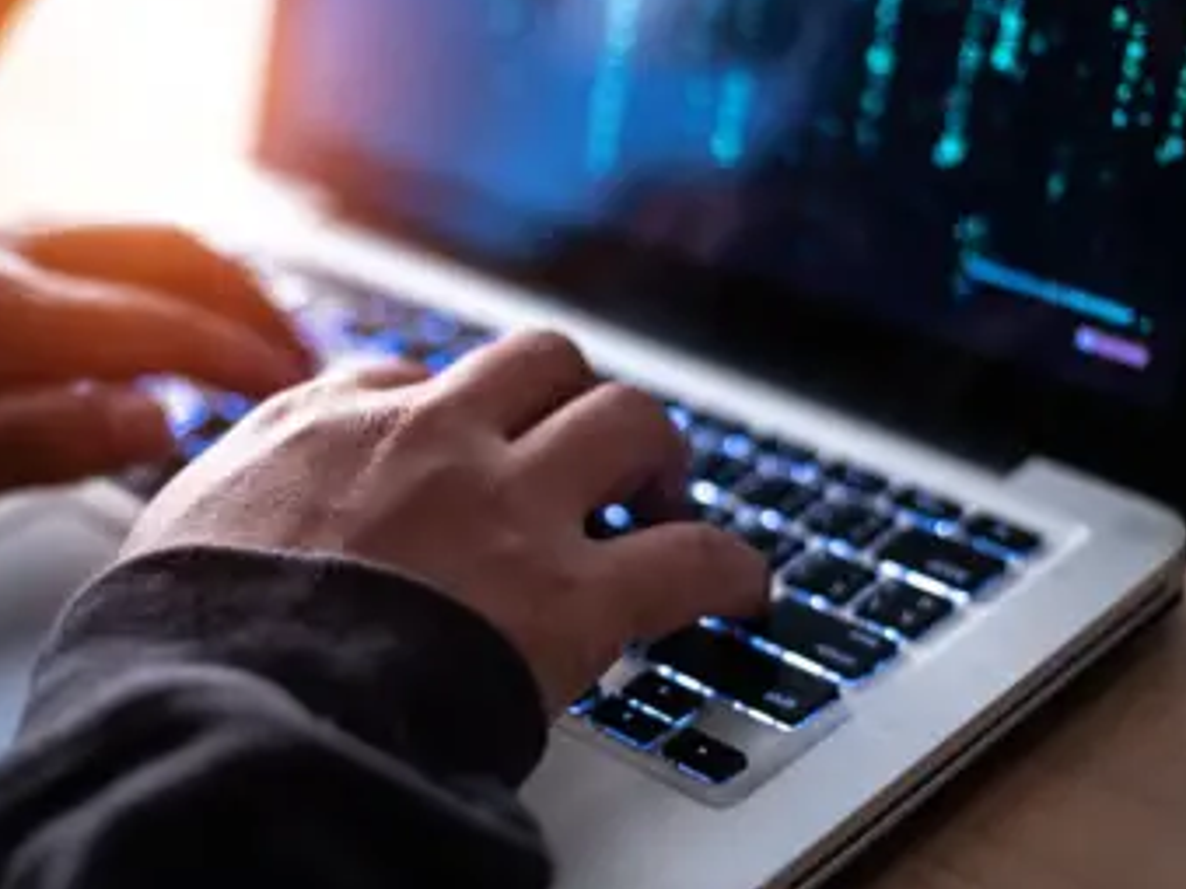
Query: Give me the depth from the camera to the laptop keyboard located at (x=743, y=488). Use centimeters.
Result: 72.3 centimetres
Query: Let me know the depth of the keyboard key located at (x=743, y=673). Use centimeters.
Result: 65.7 centimetres
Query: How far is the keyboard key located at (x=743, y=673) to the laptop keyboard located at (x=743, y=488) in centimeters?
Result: 7.5 centimetres
